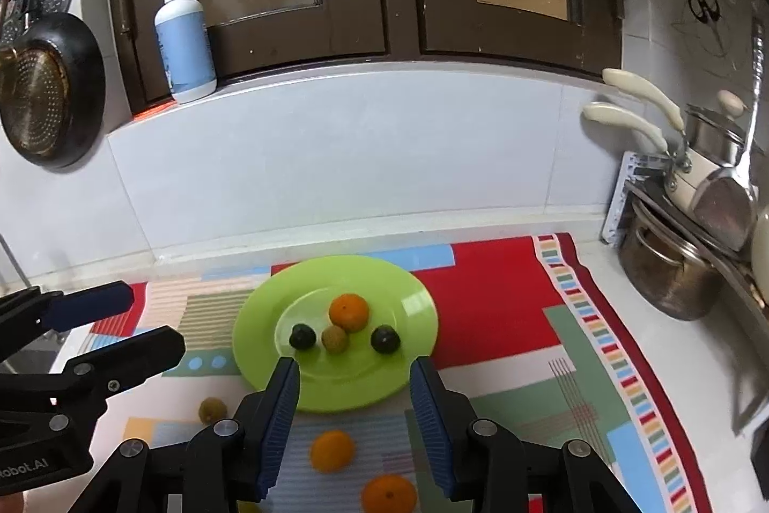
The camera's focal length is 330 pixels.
Between the orange fruit near (390, 499) and the green plate near (354, 378), the tinier object in reality is the orange fruit.
If the robot picked up the orange fruit near (390, 499), it would carry it to the soap bottle near (181, 31) by moving it to the left in the frame.
If the robot picked up the orange fruit near (390, 499), it would carry it to the yellow-green fruit near (249, 511) by moving it to the left in the frame.
In terms of distance from the viewer, the orange fruit near (390, 499) is, compared with the green plate near (354, 378), closer.
the yellow-green fruit near (249, 511) is the destination; in depth from the camera, the green plate near (354, 378) goes closer
